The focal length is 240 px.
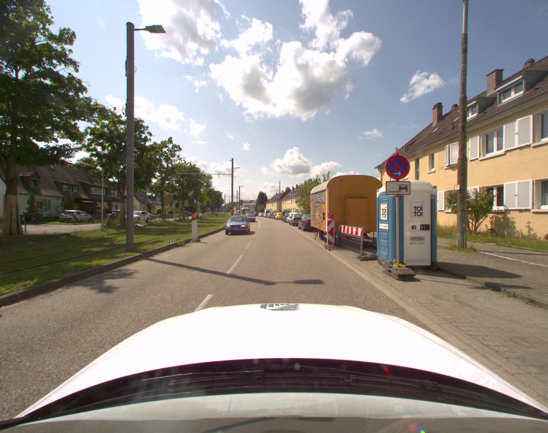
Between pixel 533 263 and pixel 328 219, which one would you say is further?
pixel 328 219

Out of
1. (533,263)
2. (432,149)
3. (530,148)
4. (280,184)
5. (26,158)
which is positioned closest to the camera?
(533,263)

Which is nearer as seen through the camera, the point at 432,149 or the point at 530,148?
the point at 530,148

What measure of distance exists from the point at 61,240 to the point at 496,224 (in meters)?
23.7

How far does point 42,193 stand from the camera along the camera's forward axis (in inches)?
1195

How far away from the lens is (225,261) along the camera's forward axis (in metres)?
7.66

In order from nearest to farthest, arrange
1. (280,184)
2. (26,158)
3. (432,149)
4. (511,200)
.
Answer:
(511,200) < (26,158) < (432,149) < (280,184)

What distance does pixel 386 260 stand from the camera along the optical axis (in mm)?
6302

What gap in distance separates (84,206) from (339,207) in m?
42.4

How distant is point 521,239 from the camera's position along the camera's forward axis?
9626 mm

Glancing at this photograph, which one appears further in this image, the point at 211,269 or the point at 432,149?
the point at 432,149

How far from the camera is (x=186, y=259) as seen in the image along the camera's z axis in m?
8.09

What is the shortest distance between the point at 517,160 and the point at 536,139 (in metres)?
1.09

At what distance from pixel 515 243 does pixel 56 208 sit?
45.0 meters

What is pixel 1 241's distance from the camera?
11.9 meters

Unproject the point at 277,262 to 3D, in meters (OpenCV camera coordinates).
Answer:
(0.11, 1.41, 7.40)

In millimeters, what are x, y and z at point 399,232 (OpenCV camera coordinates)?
(3173, 402, 6068)

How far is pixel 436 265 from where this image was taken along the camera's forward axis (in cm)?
603

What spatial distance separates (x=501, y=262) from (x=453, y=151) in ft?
37.6

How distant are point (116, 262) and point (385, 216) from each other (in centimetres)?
774

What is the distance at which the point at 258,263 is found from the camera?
7335 millimetres

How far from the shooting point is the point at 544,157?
10171mm

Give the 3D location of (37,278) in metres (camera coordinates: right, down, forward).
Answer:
(-5.34, 1.37, 5.50)
